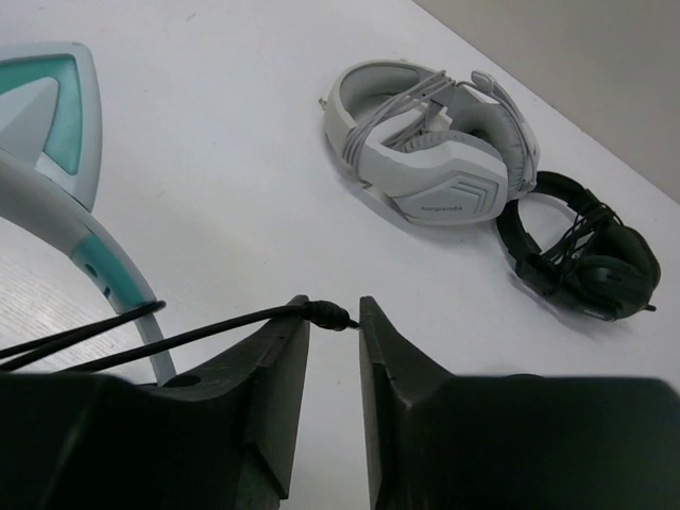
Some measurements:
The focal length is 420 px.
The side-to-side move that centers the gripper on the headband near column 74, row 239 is 65 mm to the left.
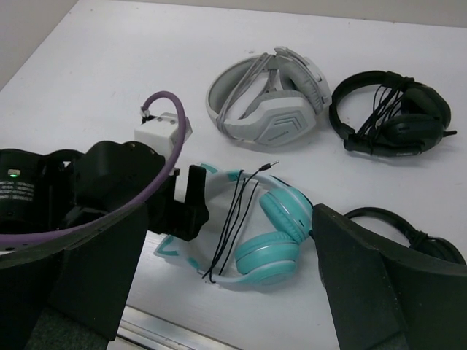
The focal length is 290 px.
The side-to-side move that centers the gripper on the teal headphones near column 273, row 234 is 50 mm to the right.
